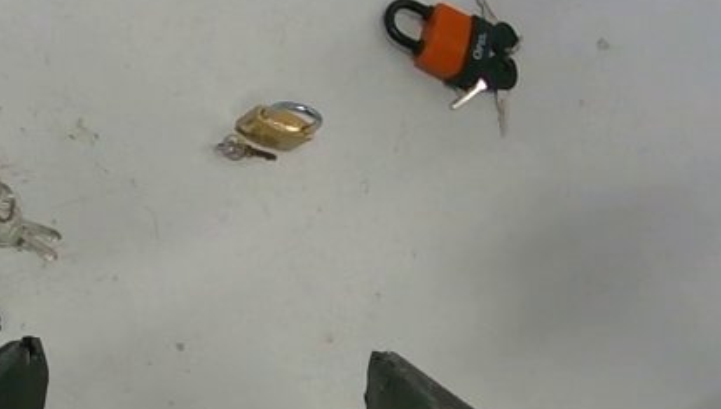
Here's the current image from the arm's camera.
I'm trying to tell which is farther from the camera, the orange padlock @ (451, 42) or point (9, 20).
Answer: The orange padlock @ (451, 42)
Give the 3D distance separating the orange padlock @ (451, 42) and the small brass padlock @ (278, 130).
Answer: 14.9 centimetres
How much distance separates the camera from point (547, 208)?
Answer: 56.4 centimetres
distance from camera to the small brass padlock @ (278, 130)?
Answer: 42.5 centimetres
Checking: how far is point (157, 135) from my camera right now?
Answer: 41.9 centimetres
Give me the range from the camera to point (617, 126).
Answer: 61.3 centimetres
